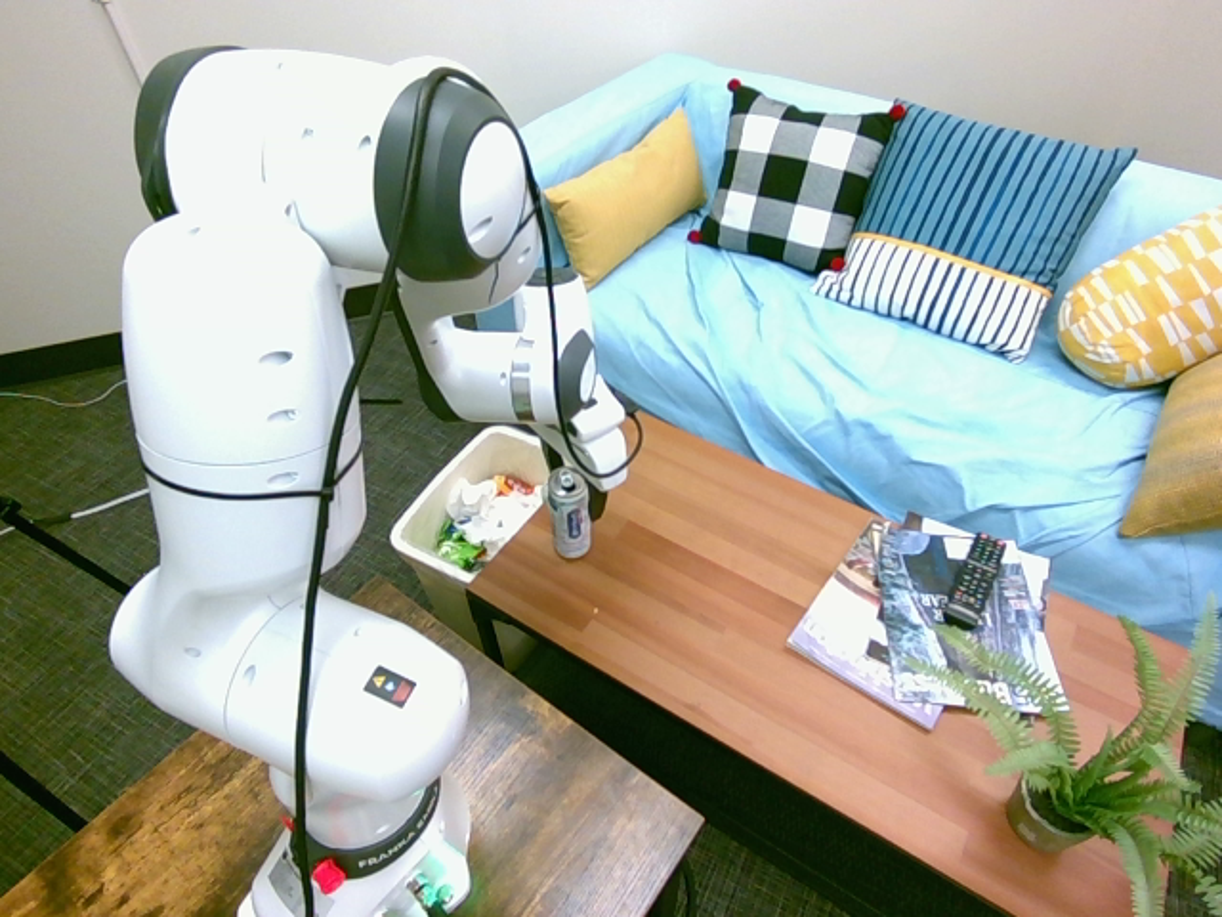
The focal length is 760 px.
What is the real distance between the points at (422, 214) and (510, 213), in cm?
4.6
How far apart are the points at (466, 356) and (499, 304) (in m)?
0.181
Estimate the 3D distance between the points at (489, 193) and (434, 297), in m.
0.246
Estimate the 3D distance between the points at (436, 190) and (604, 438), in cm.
53.8
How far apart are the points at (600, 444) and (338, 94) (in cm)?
54.6
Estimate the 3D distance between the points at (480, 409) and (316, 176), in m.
0.419
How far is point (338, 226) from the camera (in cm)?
39.5
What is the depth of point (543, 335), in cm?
78.5
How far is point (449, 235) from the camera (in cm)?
38.2
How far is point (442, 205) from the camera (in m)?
0.375
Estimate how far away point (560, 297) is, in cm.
80.4
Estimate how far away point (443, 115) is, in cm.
37.7
